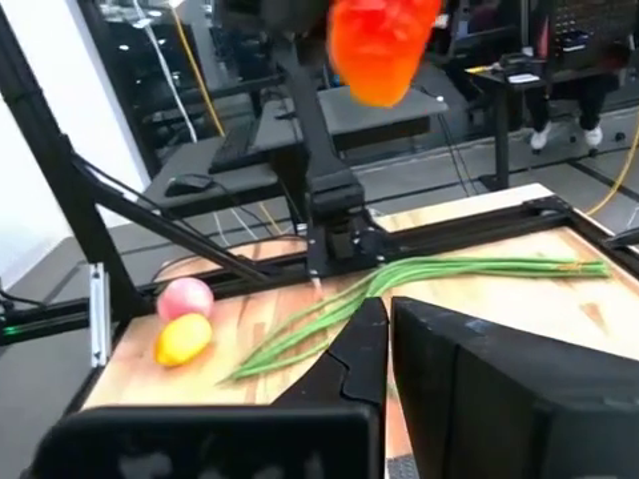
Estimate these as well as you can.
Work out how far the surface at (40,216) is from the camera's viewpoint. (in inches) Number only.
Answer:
120.9
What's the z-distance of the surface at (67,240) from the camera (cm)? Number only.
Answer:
343.5
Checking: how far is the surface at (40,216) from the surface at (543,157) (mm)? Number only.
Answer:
3651
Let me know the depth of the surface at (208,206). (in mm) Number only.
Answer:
1029
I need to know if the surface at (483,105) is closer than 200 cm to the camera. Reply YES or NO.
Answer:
NO
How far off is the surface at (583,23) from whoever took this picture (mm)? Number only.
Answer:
1901
